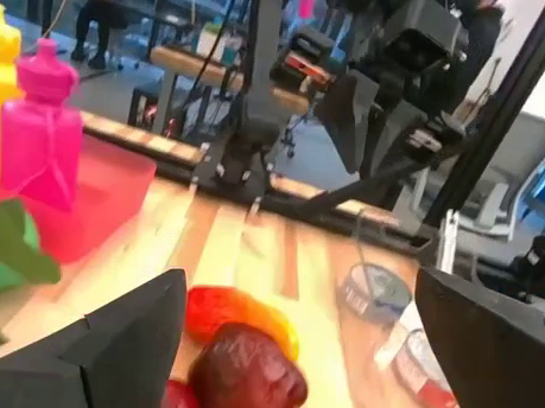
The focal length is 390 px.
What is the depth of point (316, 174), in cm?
328.8
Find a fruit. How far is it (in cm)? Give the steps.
Pixel: (245, 374)
Endpoints: (189, 375), (303, 375)
Size in the image = 303 - 189 = 114 px
Real size ~ 8.7 cm
Depth = focal length * real size / size in the image = 390 * 8.7 / 114 = 29.8 cm
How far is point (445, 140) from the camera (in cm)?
35.8
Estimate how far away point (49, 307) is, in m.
0.346
